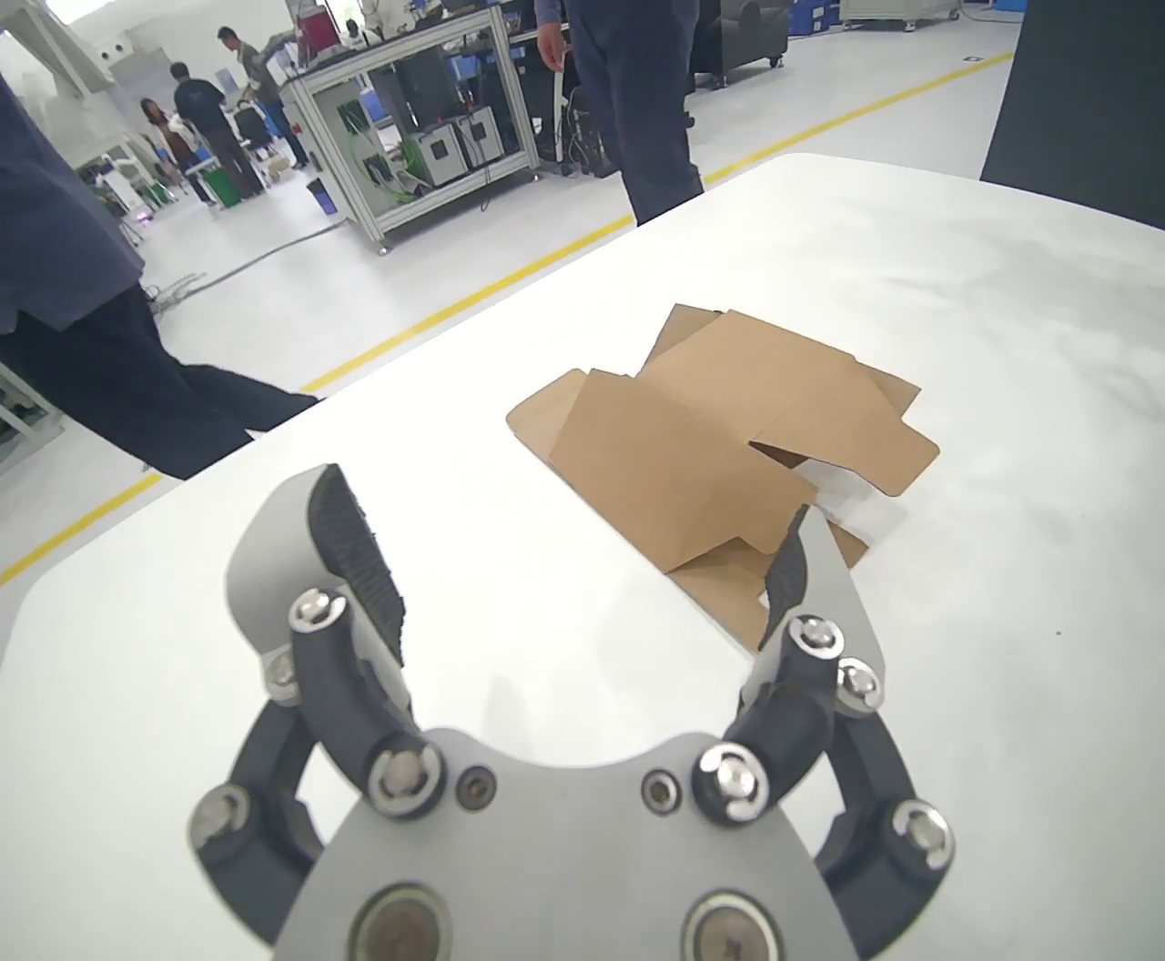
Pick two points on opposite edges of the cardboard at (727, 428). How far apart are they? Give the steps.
Real size ≈ 14.4 cm
Endpoints: (627, 539), (810, 339)
Size in the image = √((810 − 627)² + (539 − 339)²) = 271 px
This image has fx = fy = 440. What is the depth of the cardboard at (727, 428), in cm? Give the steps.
Distance = focal length × real size ÷ size in the image = 440 × 14.4 ÷ 271 = 23.4 cm
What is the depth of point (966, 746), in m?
0.153
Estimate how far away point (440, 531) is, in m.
0.291
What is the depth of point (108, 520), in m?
1.657
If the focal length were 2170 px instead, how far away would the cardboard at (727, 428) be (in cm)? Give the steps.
Distance = focal length × real size ÷ size in the image = 2170 × 14.4 ÷ 271 = 115.3 cm
